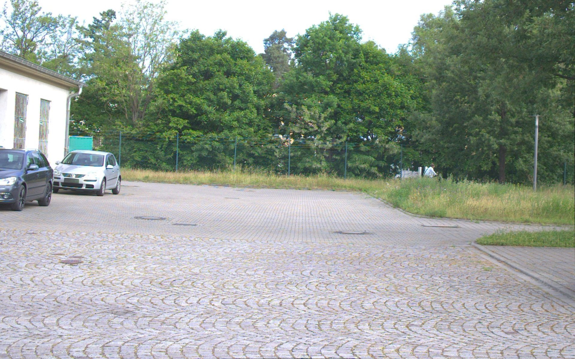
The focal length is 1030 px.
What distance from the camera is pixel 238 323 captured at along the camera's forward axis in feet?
30.0

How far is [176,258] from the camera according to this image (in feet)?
47.2

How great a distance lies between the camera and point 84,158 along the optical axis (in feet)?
117

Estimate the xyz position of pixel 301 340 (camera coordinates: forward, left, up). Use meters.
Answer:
(8.50, -0.13, -1.36)

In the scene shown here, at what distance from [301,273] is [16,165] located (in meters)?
12.5

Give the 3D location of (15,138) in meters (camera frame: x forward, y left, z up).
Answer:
(32.37, 8.52, 1.19)

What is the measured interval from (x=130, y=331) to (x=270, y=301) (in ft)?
7.45

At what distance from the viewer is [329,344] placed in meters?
8.24

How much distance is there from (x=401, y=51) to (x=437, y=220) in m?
46.0

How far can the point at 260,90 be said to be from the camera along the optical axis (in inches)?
2647

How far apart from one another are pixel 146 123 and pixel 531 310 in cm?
6020

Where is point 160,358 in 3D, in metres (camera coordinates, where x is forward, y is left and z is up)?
(7.57, 0.92, -1.34)

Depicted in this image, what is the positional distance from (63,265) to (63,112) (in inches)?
1025

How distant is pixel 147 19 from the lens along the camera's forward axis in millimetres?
69150

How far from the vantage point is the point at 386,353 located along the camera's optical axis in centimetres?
796

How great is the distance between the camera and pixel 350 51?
6769 centimetres

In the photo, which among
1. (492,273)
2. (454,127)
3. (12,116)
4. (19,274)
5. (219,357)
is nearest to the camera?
(219,357)

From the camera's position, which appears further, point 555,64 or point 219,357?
point 555,64

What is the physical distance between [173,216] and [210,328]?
16.1 m

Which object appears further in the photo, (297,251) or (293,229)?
(293,229)

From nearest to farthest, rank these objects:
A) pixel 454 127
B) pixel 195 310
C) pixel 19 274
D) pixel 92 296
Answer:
pixel 195 310
pixel 92 296
pixel 19 274
pixel 454 127

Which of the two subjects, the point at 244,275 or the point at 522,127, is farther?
the point at 522,127

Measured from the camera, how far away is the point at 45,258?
44.7ft
